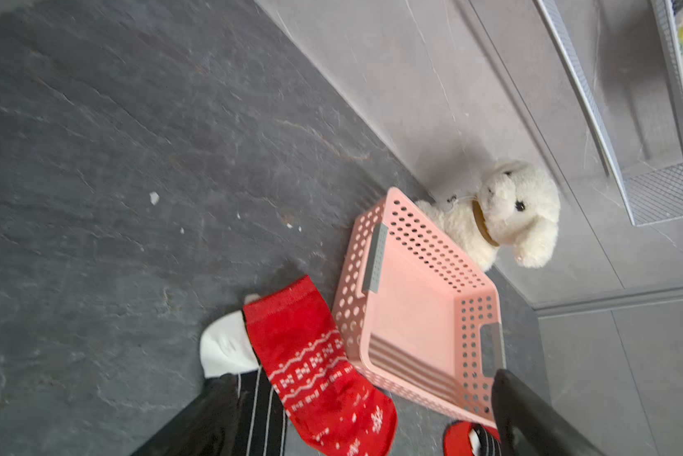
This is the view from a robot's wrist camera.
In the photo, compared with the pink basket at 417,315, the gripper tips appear lower.
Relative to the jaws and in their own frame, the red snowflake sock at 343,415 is 0.022 metres to the left, 0.189 metres down and 0.108 metres forward.
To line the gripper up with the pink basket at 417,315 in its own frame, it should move 0.083 metres to the right and 0.220 metres down.
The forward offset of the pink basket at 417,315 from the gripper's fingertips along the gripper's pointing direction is 0.276 metres.
